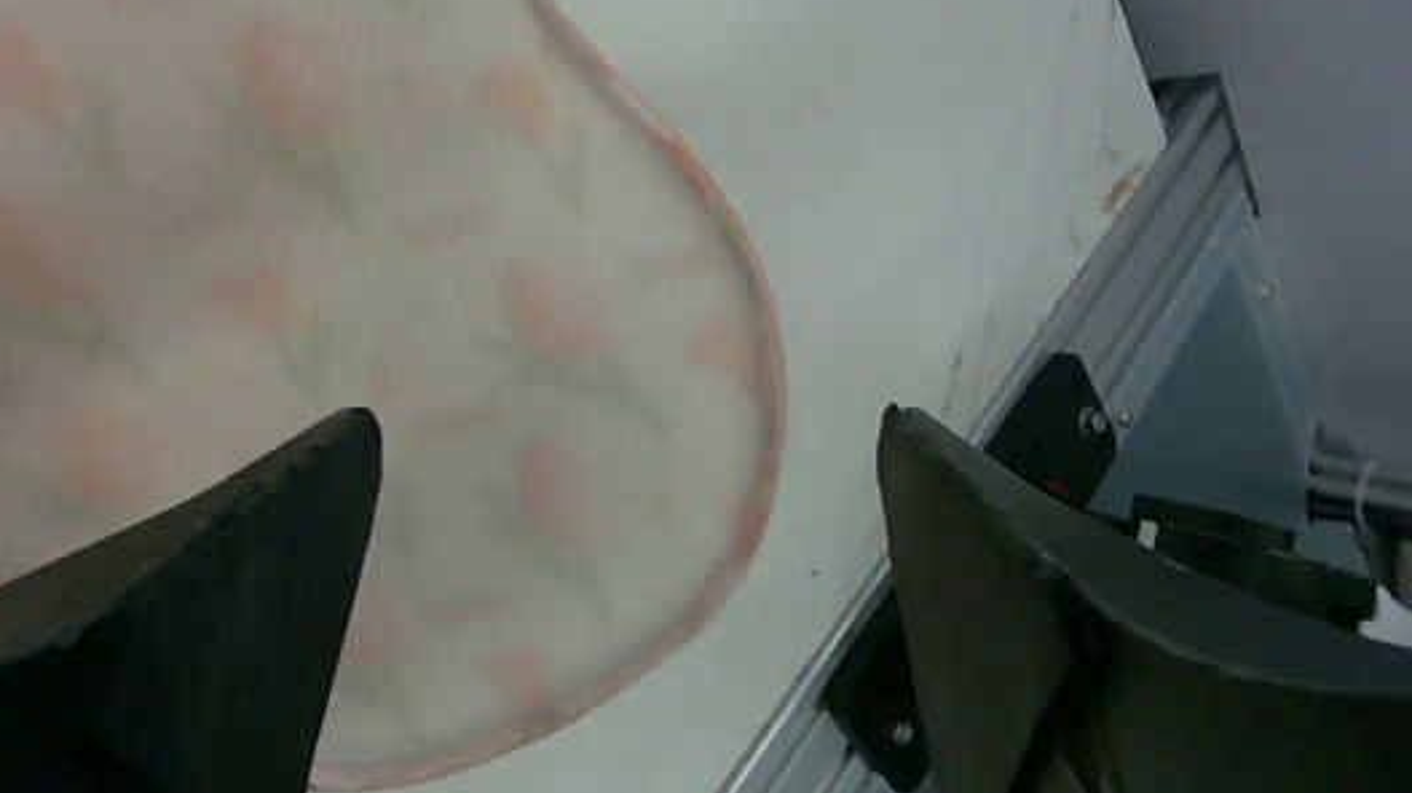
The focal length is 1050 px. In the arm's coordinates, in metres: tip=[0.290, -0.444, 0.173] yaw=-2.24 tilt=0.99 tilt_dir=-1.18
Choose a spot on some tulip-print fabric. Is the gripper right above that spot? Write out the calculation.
Tulip-print fabric: at (229, 140)
Where the gripper would land: (304, 325)
Offset right in the image ~ -0.019 m
Offset up in the image ~ 0.047 m
Image right, in the arm's axes = (cos(yaw), sin(yaw)) = (cos(-2.24), sin(-2.24)) = (-0.620, -0.784)
Image up, in the arm's axes = (-sin(yaw), cos(yaw)) = (0.784, -0.620)
Move = offset right * image right + offset up * image up = -0.019 * (-0.620, -0.784) + 0.047 * (0.784, -0.620) = (0.049, -0.014) m
Target = tip + move = (0.290, -0.444) + (0.049, -0.014) = (0.339, -0.458) m
Length of the move = sqrt(0.049**2 + (-0.014)**2) = 0.051 m
Lined up (within 0.02 m)? 0.051 >= 0.02, so no
